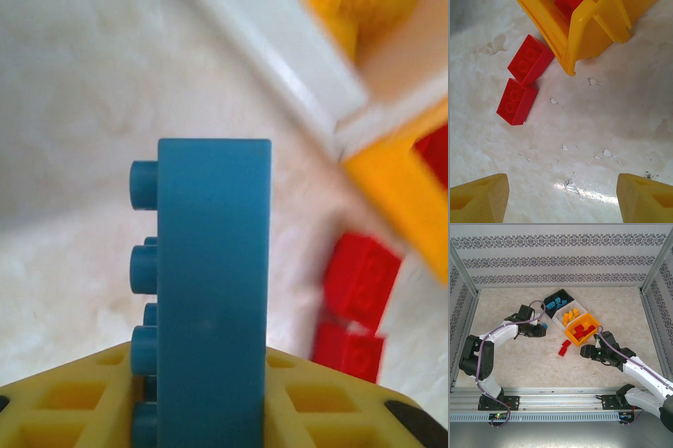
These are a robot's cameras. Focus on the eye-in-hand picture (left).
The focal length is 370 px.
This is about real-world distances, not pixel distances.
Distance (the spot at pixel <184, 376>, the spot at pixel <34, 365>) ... 4 in
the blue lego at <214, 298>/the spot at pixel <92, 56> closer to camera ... The blue lego at <214, 298>
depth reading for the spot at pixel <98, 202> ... 6 in
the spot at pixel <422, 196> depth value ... 8 in
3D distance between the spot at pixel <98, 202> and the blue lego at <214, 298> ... 4 in
